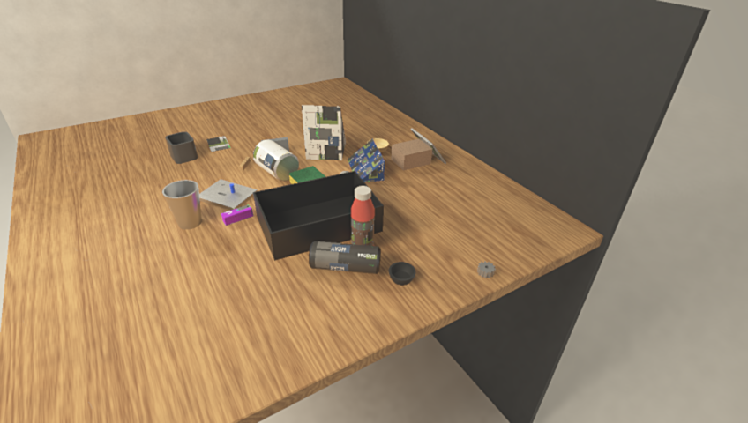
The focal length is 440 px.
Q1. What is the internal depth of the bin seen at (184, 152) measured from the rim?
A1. 2.0in

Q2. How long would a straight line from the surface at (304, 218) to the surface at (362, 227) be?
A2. 7.5in

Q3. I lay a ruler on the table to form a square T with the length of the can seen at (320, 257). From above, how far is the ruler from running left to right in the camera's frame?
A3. 85 degrees

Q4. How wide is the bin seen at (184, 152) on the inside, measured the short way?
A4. 2.0in

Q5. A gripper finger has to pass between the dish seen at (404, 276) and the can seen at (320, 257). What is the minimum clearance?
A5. 0.7in

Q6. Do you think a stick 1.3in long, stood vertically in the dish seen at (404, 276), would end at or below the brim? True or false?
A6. false

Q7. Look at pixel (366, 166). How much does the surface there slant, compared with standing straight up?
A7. 51 degrees

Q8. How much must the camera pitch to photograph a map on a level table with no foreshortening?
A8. 54 degrees

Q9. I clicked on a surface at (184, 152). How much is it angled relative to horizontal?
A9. 90 degrees

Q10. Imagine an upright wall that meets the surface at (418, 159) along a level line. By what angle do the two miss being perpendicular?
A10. 90 degrees

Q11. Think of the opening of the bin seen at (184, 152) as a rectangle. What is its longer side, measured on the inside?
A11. 2.6in

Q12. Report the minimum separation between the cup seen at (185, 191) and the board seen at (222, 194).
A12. 2.0in

